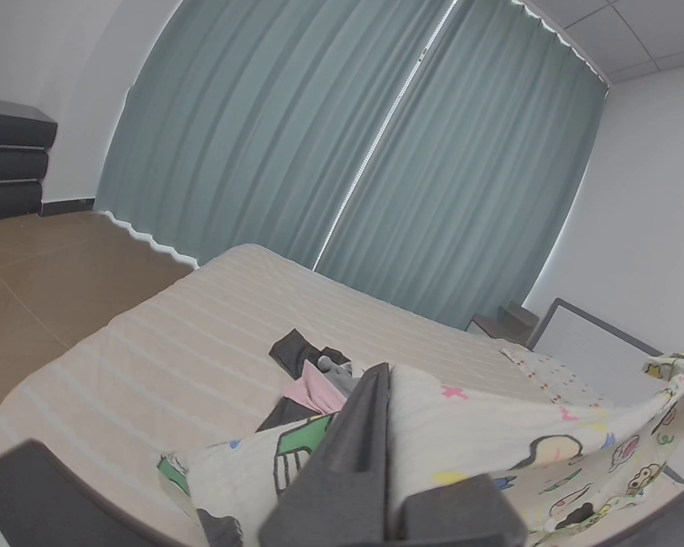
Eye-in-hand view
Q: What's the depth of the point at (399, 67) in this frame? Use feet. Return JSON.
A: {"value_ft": 4.1}
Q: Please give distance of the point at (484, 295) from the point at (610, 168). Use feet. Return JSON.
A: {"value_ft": 4.7}
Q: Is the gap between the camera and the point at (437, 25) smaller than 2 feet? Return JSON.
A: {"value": false}
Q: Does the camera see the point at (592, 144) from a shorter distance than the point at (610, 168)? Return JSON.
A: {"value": false}
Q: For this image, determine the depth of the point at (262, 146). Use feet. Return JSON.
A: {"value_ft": 4.7}
